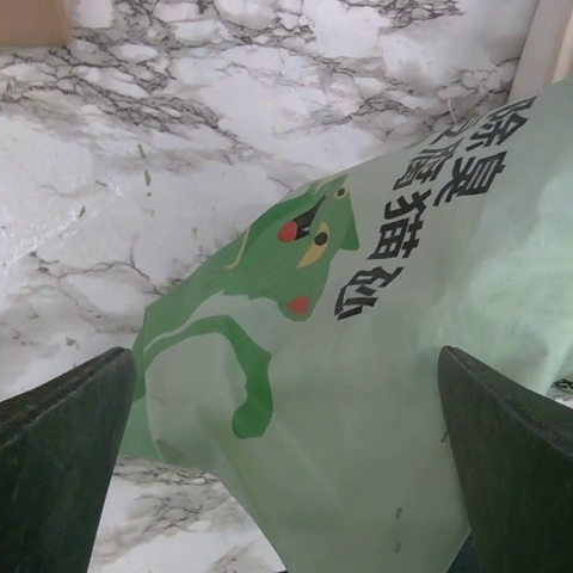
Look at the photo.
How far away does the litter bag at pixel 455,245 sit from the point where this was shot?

6.3 inches

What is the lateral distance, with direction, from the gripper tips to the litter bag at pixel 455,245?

right 2.1 inches

